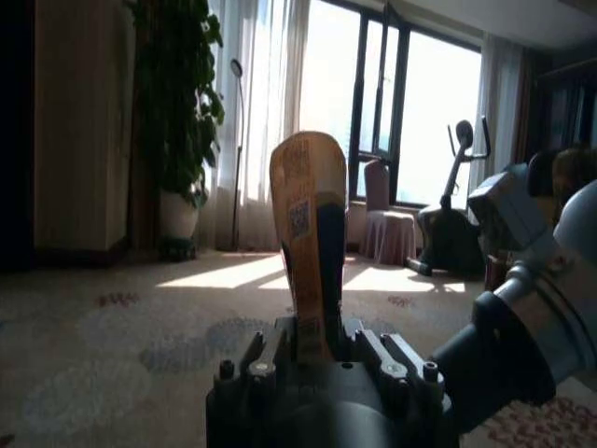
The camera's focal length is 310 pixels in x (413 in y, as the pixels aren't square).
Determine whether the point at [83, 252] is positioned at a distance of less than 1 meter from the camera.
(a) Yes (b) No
b

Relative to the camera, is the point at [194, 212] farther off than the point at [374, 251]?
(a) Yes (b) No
b

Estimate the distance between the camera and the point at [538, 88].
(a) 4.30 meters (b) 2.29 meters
a

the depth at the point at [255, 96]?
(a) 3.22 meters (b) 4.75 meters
a

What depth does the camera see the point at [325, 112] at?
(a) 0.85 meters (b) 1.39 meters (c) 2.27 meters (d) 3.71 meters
d

